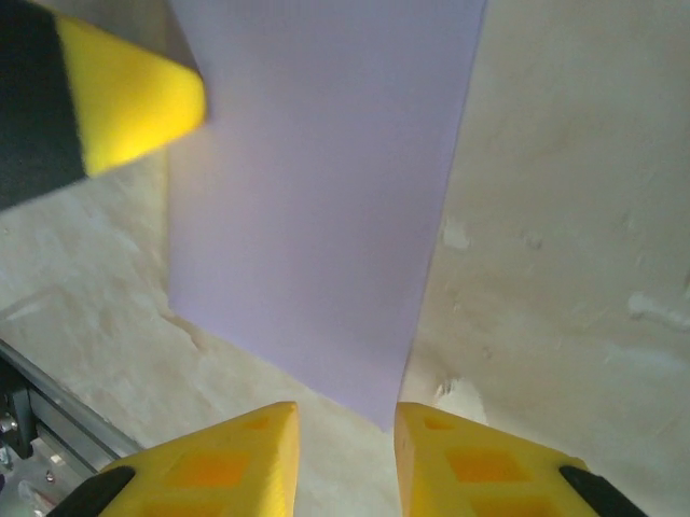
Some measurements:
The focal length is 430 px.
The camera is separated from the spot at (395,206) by 102 mm.
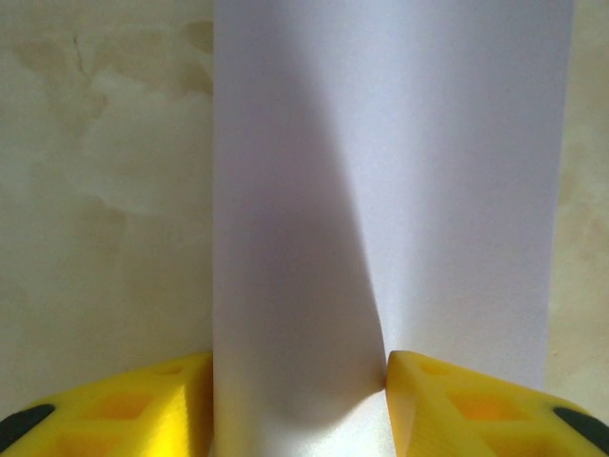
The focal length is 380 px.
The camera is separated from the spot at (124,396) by 72 mm.
